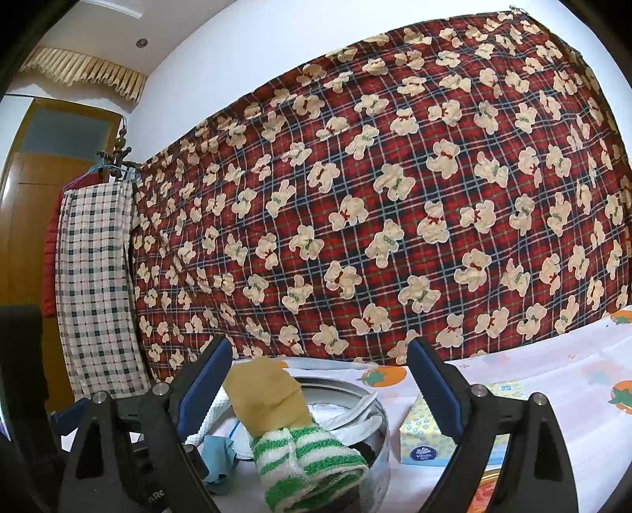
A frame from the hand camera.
The spot at column 245, row 156 vs the spot at column 373, row 303, which is nearer the lens?
The spot at column 373, row 303.

The spot at column 118, row 294 is how far from the camera? Round it.
72cm.

Of the two, the spot at column 152, row 136 and the spot at column 345, row 459, which one is farther back?
The spot at column 152, row 136.

Compare the depth of the spot at column 131, row 236 and the spot at column 111, row 306. Which is farther?
The spot at column 131, row 236.

Estimate the true distance between the spot at column 131, row 236 and the spot at column 373, row 303. Round it.
99cm.

